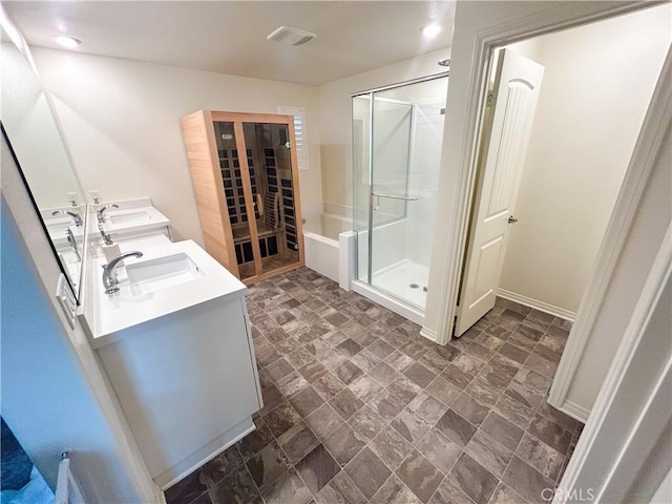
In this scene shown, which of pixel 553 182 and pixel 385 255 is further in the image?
pixel 385 255

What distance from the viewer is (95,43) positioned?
7.30ft

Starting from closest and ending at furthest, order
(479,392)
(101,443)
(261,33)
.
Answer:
(101,443), (479,392), (261,33)

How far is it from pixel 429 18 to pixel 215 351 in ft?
8.82

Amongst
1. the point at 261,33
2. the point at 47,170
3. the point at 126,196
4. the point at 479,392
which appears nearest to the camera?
the point at 47,170

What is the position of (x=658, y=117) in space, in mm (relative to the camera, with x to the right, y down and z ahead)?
(1276, -533, 1037)

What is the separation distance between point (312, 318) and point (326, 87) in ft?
11.4

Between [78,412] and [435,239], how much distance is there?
1971 mm

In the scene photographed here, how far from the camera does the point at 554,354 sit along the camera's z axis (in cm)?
198

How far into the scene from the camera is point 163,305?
1.13 m

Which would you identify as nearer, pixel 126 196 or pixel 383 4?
pixel 383 4

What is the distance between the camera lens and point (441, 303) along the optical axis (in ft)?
6.61

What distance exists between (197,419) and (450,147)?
2.08 m

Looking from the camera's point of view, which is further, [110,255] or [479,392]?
[479,392]

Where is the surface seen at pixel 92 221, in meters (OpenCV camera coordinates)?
(-2.06, -0.26, 2.22)

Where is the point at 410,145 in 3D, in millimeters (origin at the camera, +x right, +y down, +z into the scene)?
(861, -1239, 3051)

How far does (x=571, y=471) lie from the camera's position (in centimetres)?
99

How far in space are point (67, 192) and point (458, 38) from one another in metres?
2.31

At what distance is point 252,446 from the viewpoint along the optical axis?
1.42m

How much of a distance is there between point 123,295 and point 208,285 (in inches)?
15.5

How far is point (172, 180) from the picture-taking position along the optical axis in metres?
3.17

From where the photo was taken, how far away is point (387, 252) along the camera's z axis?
3111 millimetres

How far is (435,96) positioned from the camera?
271 cm
